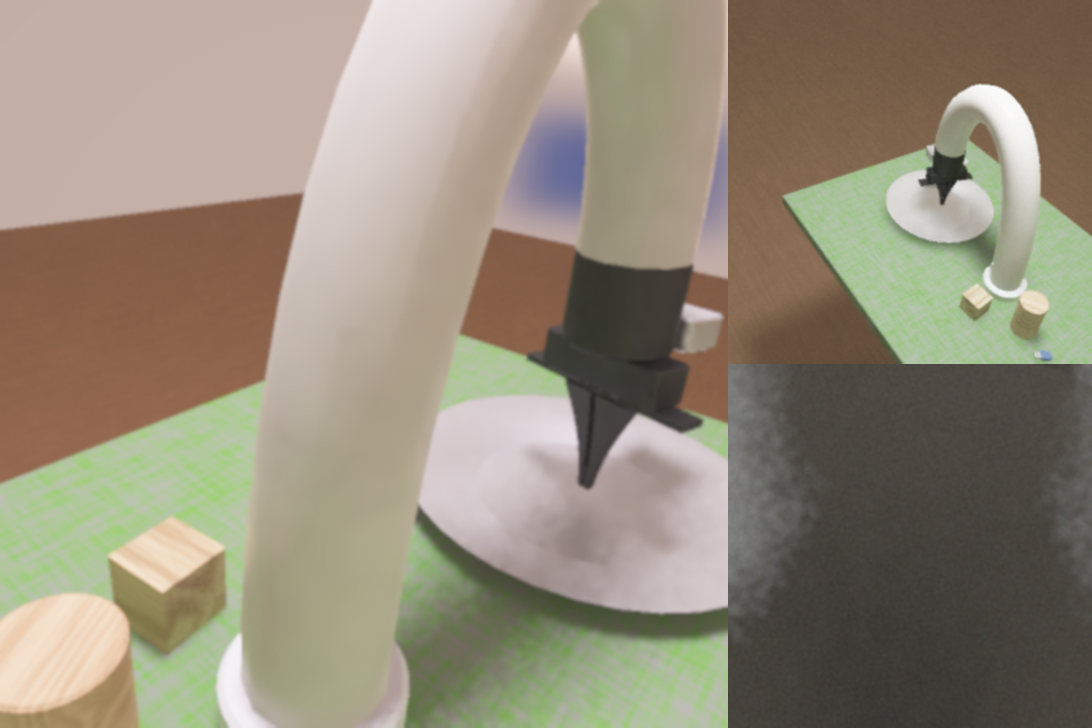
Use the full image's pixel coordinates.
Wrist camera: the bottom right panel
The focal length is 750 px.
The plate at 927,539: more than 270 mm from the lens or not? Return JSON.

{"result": false}

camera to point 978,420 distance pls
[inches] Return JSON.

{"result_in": 4.5}

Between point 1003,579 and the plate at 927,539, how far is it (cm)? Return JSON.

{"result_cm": 1.3}

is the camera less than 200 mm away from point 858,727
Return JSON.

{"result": true}

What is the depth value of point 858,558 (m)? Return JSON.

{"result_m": 0.115}

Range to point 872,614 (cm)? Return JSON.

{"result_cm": 11.6}

